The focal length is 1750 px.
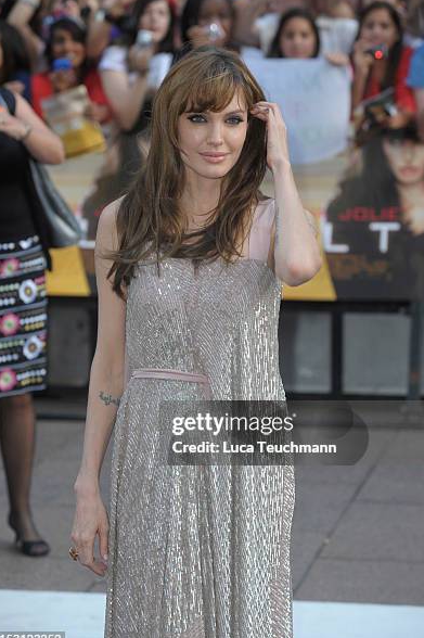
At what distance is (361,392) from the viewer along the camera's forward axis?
1058 cm

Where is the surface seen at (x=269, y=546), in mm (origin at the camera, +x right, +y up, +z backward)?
(120, -474, -3641)

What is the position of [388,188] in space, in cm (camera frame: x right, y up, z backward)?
(96, 71, -945)

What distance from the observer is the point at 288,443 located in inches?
146

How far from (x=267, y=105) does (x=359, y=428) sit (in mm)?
748

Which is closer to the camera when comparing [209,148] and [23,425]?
[209,148]

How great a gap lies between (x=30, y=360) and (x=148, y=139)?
3.22 metres

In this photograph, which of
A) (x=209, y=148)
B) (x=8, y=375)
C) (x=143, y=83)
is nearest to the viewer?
(x=209, y=148)

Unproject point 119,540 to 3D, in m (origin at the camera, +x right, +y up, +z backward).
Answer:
(-0.20, -0.48, -3.74)

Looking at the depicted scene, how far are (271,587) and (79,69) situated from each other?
6.69m

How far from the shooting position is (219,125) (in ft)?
11.8

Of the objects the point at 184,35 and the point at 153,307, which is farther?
the point at 184,35

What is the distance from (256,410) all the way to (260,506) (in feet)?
0.65

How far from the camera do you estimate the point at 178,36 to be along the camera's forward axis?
984cm

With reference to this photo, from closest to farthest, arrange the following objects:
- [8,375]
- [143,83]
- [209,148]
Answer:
[209,148] < [8,375] < [143,83]

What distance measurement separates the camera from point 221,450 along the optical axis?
11.8 feet

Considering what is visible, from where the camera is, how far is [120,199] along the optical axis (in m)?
3.86

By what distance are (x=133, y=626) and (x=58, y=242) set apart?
3.67 metres

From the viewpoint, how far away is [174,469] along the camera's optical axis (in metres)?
3.61

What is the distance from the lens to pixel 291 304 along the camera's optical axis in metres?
9.96

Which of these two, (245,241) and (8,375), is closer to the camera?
(245,241)

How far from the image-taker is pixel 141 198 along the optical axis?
376 centimetres

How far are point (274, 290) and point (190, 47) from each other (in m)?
1.13
